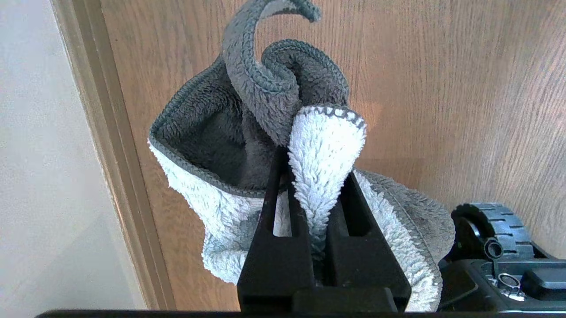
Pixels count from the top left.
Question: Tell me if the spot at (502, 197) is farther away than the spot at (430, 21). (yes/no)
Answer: yes

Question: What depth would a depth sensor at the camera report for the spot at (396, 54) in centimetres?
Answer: 43.4 centimetres

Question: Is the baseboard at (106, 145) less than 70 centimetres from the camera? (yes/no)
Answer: yes

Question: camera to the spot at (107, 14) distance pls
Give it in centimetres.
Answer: 42.4 centimetres

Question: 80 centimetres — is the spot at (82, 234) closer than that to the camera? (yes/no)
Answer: yes

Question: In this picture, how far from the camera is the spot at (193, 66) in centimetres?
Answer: 45.3 centimetres

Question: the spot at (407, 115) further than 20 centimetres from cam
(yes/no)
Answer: yes

